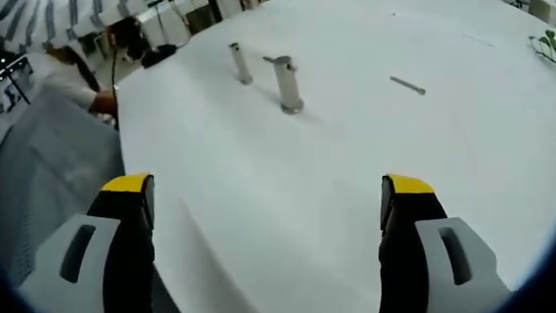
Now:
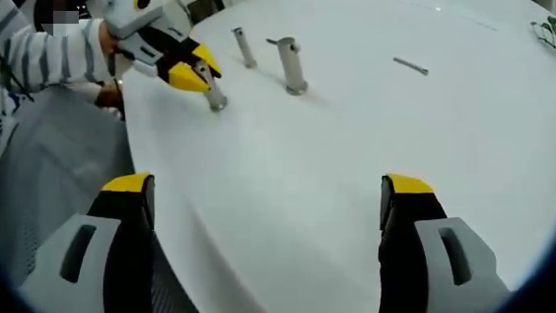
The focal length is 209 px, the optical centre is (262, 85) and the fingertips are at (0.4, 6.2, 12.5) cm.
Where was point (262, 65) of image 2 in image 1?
[258, 82]
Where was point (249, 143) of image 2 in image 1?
[243, 160]
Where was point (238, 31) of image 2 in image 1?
[234, 46]
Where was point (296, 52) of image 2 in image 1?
[292, 72]
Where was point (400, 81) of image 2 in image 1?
[396, 100]
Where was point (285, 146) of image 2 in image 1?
[279, 165]
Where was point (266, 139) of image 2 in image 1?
[260, 157]
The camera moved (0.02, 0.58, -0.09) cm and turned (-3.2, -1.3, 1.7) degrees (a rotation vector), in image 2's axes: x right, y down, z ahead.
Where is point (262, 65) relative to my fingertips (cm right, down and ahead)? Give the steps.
In image 1: (258, 82)
Lens distortion: small
With the camera's turn undone = (258, 82) rotated by (3.2, 1.3, -1.7) degrees = (262, 70)
Shift in y = 70 - 65 = 5 px, too small to triangulate
Estimated depth ≈ 31.6 cm
Right of the camera = (x - centre x) * depth / focal length = (262 - 262) * 31.6 / 209 = 0.0 cm
Down from the camera = (y - centre y) * depth / focal length = (65 - 85) * 31.6 / 209 = -3.0 cm
From the fingertips = (right, down, depth) - fingertips = (0.0, -3.0, 31.6) - (0.4, 6.2, 12.5) = (-0.4, -9.2, 19.1) cm
Between the fingers? no
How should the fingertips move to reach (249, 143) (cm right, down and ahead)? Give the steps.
In image 1: (243, 160)
Lens distortion: small
With the camera's turn undone = (243, 160) rotated by (3.2, 1.3, -1.7) degrees = (250, 147)
Shift in y = 147 - 143 = 4 px, too small to triangulate
Estimated depth ≈ 20.6 cm
Right of the camera ≈ -1.2 cm
Down from the camera ≈ 5.9 cm
From the fingertips = (right, down, depth) - fingertips = (-1.2, 5.9, 20.6) - (0.4, 6.2, 12.5) = (-1.6, -0.3, 8.1) cm
Between the fingers? no
